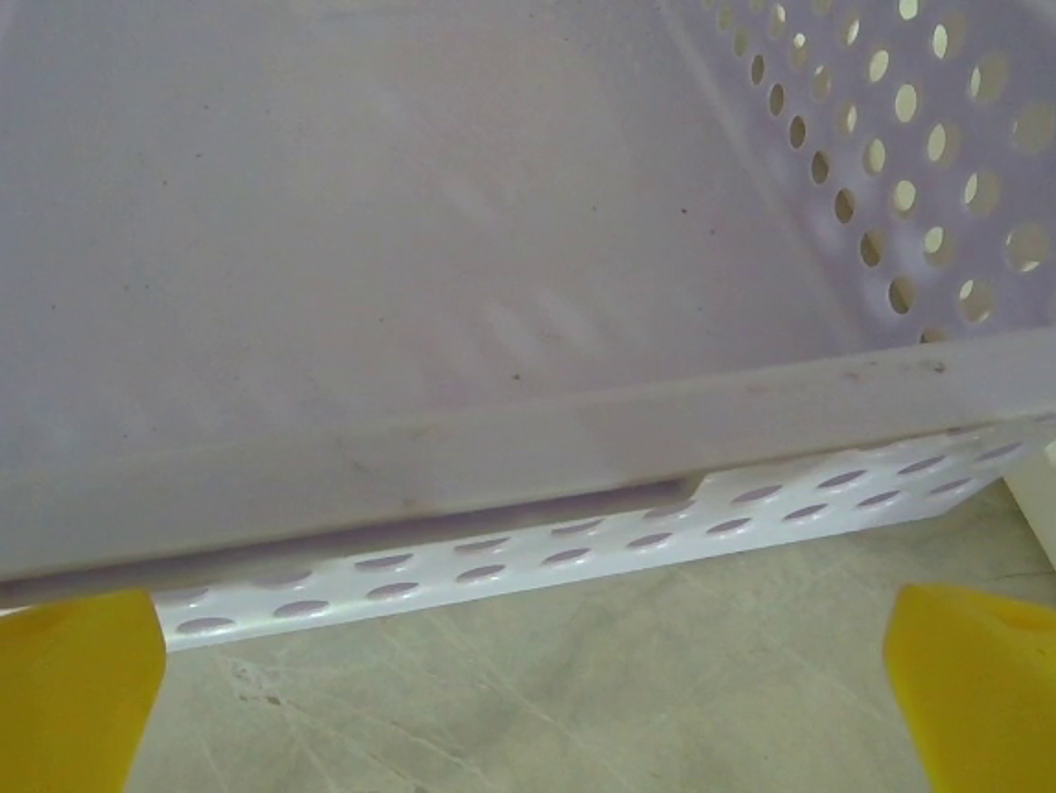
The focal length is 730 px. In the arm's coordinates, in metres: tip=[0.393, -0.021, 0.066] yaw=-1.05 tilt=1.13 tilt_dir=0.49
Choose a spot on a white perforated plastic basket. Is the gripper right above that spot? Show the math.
White perforated plastic basket: pixel (406, 259)
Going straight down, the gripper lands at: (505, 712)
Error right in the picture ≈ -0.026 m
Error up in the picture ≈ 0.107 m
Picture right, in the arm's axes = (cos(yaw), sin(yaw)) = (cos(-1.05), sin(-1.05)) = (0.498, -0.867)
Picture up, in the arm's axes = (-sin(yaw), cos(yaw)) = (0.867, 0.498)
Move = error right × picture right + error up × picture up = -0.026 × (0.498, -0.867) + 0.107 × (0.867, 0.498) = (0.080, 0.076) m
New position = tip + move = (0.393, -0.021) + (0.080, 0.076) = (0.473, 0.055) m
Length of the move = √(0.080² + 0.076²) = 0.110 m
Lined up (within 0.02 m)? 0.110 ≥ 0.02, so no
